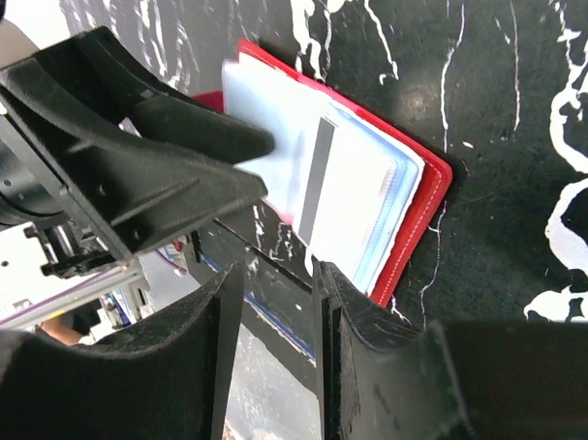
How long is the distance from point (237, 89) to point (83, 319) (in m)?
1.684

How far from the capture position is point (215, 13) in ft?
0.848

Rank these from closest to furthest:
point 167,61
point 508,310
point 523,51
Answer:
1. point 523,51
2. point 508,310
3. point 167,61

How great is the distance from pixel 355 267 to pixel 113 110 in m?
0.168

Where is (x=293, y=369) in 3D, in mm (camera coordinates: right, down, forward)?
(-1, 146, 367)

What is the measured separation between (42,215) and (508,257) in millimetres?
240

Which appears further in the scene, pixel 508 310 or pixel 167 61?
pixel 167 61

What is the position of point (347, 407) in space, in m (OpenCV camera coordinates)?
(0.010, 0.034, 0.068)

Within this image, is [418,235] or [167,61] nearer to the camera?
[418,235]

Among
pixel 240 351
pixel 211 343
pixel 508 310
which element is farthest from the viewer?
pixel 240 351

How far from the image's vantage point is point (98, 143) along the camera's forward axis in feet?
0.543

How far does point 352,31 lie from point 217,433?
169 mm

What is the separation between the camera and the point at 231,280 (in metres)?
0.118

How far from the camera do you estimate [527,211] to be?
0.142 meters

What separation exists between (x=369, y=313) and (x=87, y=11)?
21.89 inches

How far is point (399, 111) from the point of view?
17.1cm

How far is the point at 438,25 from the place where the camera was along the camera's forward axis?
0.473 feet

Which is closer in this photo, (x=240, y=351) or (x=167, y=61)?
(x=167, y=61)

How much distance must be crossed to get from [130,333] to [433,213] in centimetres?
13.8

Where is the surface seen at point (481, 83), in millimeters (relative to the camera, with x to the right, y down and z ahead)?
(69, -50, 139)

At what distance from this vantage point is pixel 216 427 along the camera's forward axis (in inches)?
3.60

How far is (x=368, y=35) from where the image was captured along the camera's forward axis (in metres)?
0.170

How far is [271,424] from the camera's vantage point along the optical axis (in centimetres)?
49.6
